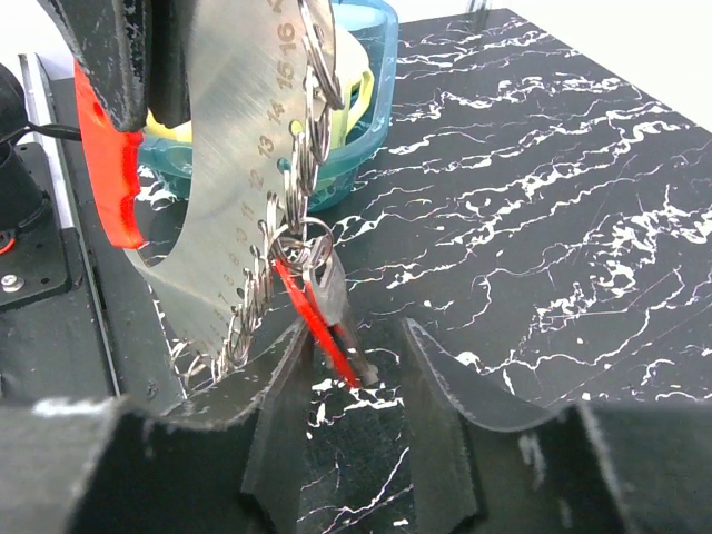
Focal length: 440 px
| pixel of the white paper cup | not in this picture |
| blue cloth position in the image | can't see any blue cloth |
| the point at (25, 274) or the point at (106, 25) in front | the point at (106, 25) |
